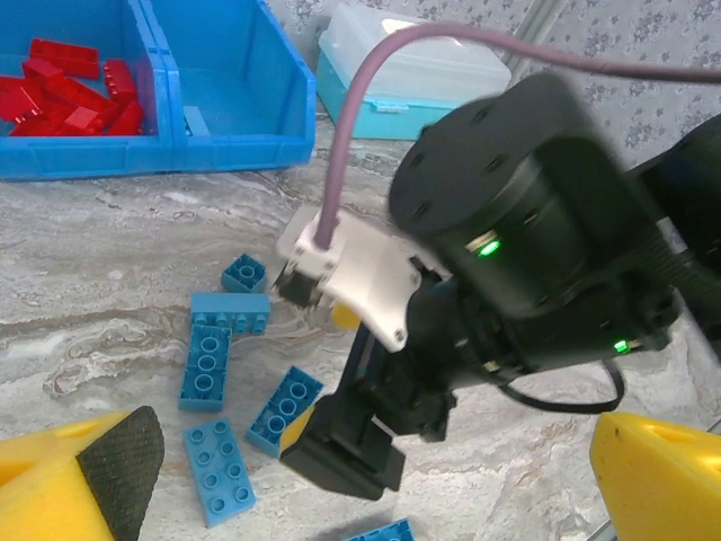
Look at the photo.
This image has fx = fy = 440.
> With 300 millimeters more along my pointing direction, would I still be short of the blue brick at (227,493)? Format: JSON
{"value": false}
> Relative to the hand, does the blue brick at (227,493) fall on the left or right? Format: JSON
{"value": "left"}
